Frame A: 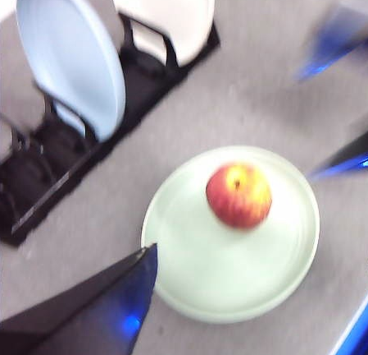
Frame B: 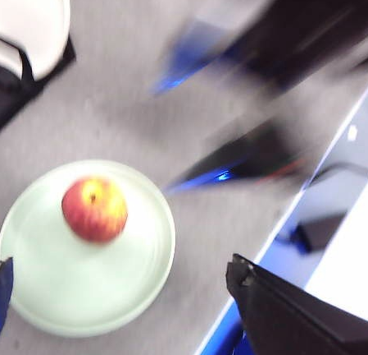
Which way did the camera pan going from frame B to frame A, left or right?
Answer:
left
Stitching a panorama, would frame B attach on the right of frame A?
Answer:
yes
